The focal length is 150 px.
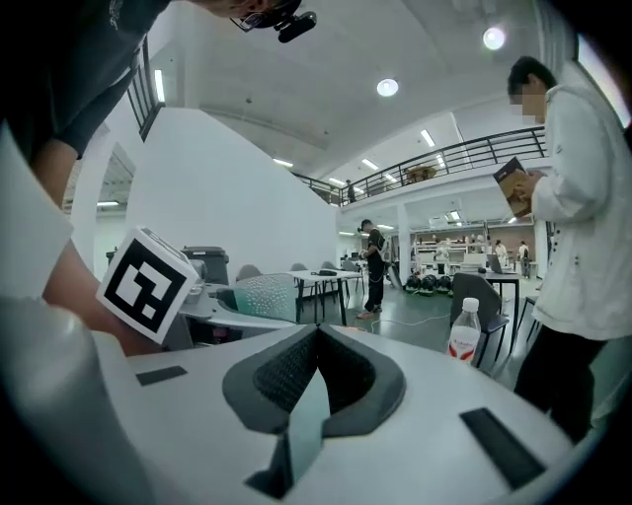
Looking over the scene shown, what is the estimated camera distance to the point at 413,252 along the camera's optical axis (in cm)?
372.2

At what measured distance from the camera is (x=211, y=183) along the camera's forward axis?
189.4 cm

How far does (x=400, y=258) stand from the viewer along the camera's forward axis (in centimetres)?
355.7

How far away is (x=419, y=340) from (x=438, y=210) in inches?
169.75

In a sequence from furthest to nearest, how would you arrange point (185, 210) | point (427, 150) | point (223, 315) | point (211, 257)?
point (427, 150) → point (185, 210) → point (211, 257) → point (223, 315)

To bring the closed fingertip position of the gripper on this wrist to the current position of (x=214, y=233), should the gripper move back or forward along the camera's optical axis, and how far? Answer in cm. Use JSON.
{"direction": "forward", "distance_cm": 184.9}

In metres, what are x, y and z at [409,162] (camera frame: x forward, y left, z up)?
(3.458, -2.579, 2.550)

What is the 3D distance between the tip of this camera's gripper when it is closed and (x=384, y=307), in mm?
2765

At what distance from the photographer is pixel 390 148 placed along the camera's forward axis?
498.9 centimetres

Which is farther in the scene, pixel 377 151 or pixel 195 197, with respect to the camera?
pixel 377 151

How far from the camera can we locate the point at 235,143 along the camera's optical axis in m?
2.071

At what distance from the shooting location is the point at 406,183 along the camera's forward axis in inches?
153.09

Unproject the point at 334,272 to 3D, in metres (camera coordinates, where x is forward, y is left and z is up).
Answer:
(1.541, -0.170, -0.214)

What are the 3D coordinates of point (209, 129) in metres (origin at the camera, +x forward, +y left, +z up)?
(1.778, 1.845, 2.099)

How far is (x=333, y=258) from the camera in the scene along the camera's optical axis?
344.8 cm

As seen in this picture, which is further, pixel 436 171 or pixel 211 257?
pixel 436 171

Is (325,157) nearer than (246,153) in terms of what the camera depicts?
No

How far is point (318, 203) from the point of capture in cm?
318.0

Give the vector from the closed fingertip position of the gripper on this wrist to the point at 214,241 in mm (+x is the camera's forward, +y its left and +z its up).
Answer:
(1851, 1523, 219)

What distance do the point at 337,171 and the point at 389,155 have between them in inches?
101.78

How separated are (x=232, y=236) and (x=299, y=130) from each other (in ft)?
17.103

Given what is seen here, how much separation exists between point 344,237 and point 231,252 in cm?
696.3

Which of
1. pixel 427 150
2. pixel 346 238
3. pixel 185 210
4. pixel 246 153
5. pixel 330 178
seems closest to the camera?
pixel 185 210

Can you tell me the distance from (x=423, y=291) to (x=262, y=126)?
23.308ft

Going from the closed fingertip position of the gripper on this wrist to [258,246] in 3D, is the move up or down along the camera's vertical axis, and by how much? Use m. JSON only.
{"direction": "up", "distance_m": 0.156}

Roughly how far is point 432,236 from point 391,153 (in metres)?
4.023

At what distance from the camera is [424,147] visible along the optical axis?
450.7 centimetres
